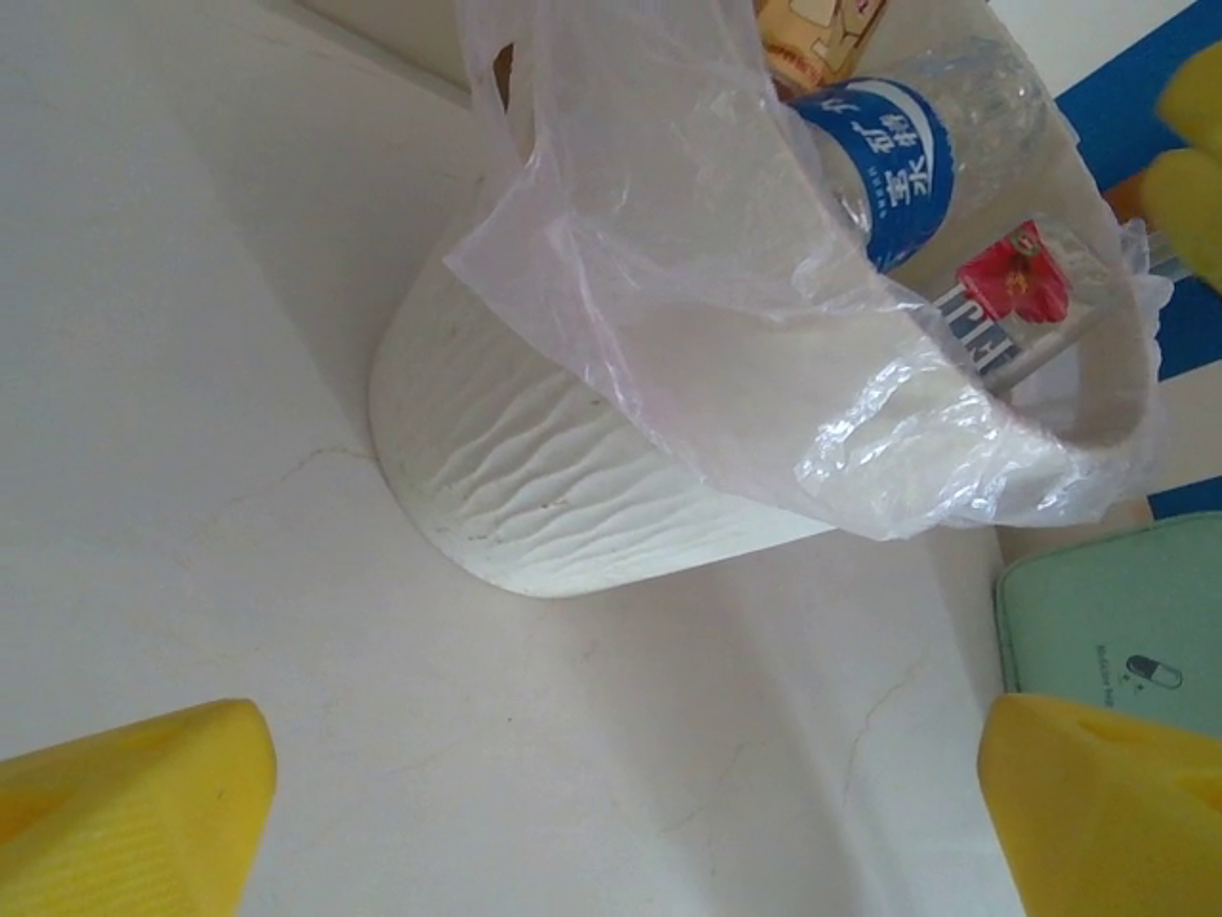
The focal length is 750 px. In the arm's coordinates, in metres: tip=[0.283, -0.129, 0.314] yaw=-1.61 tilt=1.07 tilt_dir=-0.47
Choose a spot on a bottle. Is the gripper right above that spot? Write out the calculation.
Bottle: pixel (923, 142)
Spot straight below the gripper: (188, 815)
Gap right in the picture ≈ 0.105 m
Gap up in the picture ≈ 0.171 m
Picture right, in the arm's axes = (cos(yaw), sin(yaw)) = (cos(-1.61), sin(-1.61)) = (-0.039, -0.999)
Picture up, in the arm's axes = (-sin(yaw), cos(yaw)) = (0.999, -0.039)
Move = gap right × picture right + gap up × picture up = 0.105 × (-0.039, -0.999) + 0.171 × (0.999, -0.039) = (0.167, -0.112) m
Goal = tip + move = (0.283, -0.129) + (0.167, -0.112) = (0.450, -0.241) m
Distance to move = √(0.167² + (-0.112)²) = 0.201 m
Lined up (within 0.02 m)? 0.201 ≥ 0.02, so no
